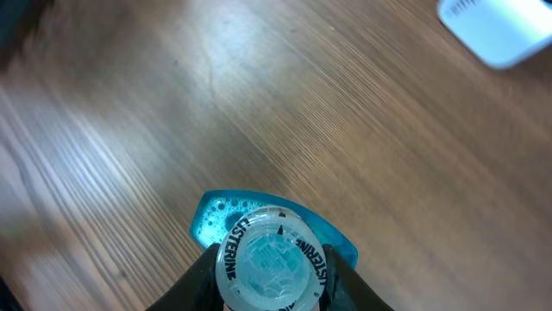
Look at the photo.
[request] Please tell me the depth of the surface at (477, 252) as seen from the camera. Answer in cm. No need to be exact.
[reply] I'd estimate 27 cm.
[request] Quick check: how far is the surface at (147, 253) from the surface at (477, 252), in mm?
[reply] 351 mm
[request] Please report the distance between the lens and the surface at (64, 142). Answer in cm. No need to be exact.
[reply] It's about 35 cm away.
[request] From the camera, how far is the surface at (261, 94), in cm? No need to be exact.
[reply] Its depth is about 32 cm.
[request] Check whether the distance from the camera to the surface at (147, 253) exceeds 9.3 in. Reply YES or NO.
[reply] YES
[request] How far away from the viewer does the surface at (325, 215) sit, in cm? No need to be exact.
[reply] Roughly 30 cm from the viewpoint.
